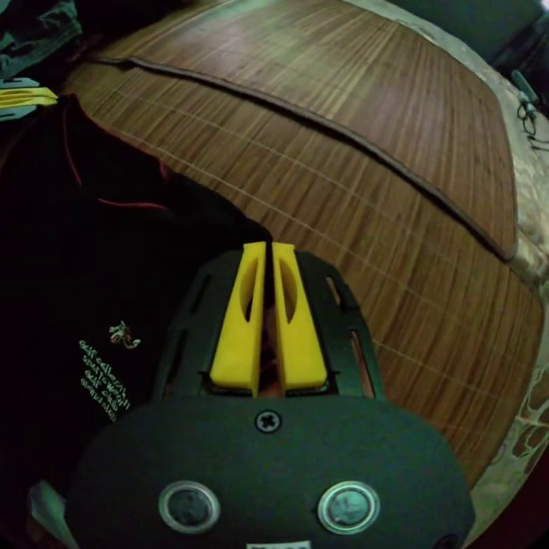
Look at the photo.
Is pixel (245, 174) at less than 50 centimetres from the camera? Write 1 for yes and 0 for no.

1

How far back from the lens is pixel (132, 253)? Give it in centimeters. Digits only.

24

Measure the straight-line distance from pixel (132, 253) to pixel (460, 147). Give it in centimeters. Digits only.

59

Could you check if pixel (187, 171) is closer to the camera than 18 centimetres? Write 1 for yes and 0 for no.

0

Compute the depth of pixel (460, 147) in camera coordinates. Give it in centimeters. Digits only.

29

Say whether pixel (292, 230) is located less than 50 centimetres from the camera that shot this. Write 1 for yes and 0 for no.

1

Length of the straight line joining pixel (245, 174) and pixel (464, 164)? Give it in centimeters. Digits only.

41

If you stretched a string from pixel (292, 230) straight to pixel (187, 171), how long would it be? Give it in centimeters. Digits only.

16

